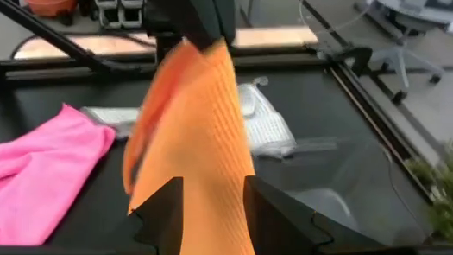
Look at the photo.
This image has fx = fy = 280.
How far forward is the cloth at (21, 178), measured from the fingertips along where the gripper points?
25.2 centimeters

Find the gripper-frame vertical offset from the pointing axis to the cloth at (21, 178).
down by 13.3 centimeters

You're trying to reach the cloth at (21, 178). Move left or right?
left

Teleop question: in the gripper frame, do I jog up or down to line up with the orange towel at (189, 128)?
up

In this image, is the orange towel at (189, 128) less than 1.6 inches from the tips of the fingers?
yes

